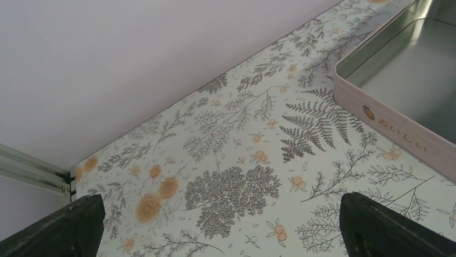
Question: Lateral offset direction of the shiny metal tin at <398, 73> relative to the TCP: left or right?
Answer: From what I can see, right.

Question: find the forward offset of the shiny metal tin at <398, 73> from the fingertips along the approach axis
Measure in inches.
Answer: 10.1 inches ahead.

